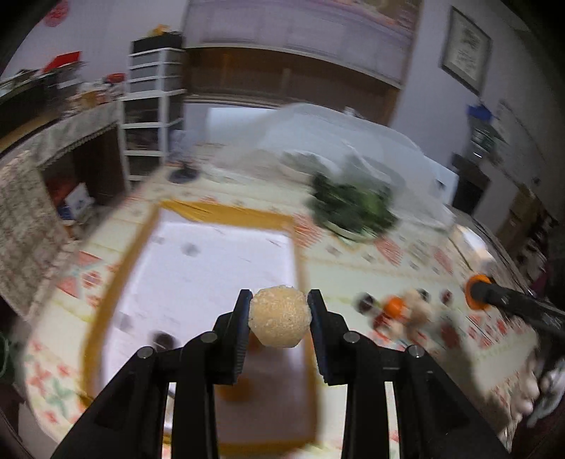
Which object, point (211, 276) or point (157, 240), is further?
point (157, 240)

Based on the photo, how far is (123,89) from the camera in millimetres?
898

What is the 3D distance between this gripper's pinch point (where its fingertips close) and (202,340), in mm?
63

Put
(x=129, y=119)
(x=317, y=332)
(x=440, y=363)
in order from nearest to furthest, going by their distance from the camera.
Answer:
(x=317, y=332)
(x=440, y=363)
(x=129, y=119)

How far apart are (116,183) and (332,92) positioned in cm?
173.2

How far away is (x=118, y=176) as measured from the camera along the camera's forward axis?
123.9 cm

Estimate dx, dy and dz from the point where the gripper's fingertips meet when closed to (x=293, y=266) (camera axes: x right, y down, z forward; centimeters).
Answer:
(1.9, 0.4, 18.3)

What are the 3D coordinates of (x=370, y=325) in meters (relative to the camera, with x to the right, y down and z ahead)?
(0.126, 0.120, 0.269)

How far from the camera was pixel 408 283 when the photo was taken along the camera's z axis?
0.345 meters

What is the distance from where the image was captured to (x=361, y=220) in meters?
0.395

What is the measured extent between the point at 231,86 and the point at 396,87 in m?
1.178

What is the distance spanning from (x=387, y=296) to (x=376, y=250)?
111 millimetres

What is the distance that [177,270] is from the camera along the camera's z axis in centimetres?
27.5

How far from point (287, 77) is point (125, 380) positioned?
5.399 ft

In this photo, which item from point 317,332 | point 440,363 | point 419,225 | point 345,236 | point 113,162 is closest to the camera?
point 317,332

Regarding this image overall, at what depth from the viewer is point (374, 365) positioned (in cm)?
6.0

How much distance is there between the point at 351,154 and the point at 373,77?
1.033m

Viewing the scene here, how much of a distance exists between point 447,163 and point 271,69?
1.599 metres

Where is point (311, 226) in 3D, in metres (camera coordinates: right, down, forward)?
(0.060, -0.025, 0.415)

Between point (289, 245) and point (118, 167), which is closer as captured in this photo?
point (289, 245)

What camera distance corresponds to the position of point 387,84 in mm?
1107

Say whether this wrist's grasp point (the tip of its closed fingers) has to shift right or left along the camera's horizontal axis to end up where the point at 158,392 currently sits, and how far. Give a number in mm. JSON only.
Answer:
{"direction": "left", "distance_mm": 43}

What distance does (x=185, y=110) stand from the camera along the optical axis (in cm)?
126.5

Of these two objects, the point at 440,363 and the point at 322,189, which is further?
the point at 322,189

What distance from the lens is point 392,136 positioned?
0.529 m

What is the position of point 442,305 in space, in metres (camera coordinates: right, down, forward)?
(0.311, 0.127, 0.315)

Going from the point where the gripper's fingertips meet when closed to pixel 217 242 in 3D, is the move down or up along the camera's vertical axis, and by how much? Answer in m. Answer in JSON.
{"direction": "up", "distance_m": 0.030}
